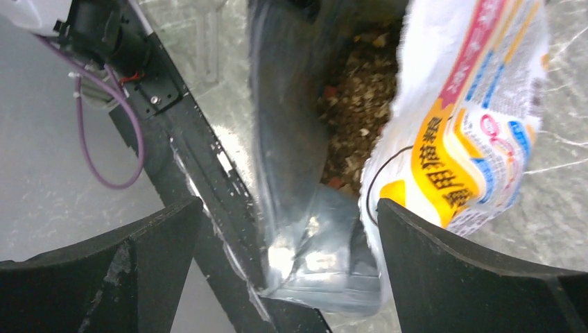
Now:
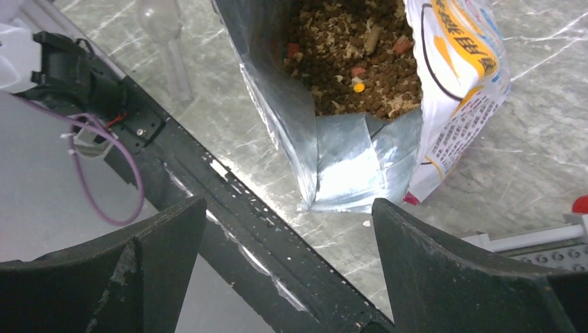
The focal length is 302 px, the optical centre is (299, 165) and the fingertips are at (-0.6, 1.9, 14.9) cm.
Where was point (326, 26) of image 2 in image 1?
[370, 80]
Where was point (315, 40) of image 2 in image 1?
[354, 91]
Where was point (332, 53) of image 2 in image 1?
[365, 108]
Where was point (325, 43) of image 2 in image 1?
[362, 96]
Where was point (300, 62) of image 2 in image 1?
[332, 108]
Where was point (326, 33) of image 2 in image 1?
[366, 88]
